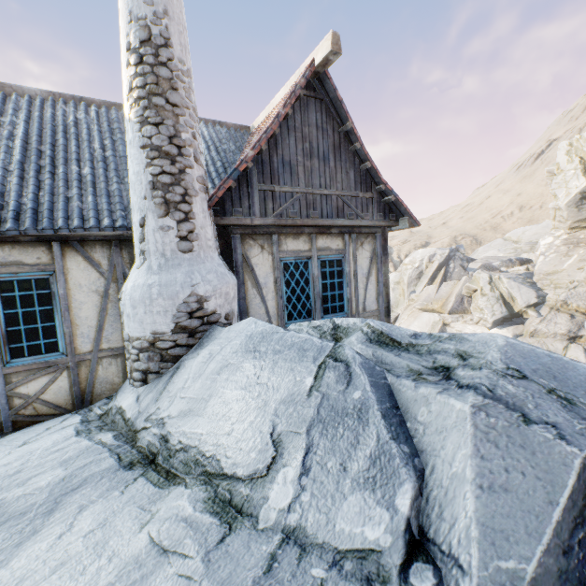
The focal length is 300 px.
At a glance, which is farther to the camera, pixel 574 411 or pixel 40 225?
pixel 40 225

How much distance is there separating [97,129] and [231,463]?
6606 mm

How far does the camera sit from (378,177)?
6343mm

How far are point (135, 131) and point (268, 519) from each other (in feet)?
15.6

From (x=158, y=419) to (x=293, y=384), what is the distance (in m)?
1.77

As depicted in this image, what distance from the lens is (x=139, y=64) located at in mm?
4031

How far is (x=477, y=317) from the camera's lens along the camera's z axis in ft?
83.5

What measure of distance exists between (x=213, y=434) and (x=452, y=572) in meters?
1.95

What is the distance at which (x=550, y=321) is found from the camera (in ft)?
72.4

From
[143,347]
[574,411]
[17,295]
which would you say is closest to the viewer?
[574,411]

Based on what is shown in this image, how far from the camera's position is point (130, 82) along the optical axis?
4091 millimetres

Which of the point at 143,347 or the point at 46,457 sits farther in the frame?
the point at 143,347

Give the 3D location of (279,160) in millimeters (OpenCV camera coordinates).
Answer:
(-238, -2413, 5452)

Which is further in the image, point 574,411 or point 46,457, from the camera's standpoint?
point 46,457

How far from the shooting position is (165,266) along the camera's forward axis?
13.5ft

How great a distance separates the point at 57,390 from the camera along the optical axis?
4.61m

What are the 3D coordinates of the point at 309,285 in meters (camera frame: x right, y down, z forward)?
(0.34, -0.15, 6.08)

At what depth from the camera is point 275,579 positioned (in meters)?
1.72

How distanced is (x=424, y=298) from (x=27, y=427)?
104ft

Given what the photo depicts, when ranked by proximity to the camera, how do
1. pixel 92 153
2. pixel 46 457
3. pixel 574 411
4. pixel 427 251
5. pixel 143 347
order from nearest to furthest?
pixel 574 411
pixel 46 457
pixel 143 347
pixel 92 153
pixel 427 251

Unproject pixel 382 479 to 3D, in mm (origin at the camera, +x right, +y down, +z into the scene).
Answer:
(577, 1203, 1922)

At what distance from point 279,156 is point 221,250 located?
2.03 metres

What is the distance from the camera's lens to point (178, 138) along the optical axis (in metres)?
4.17
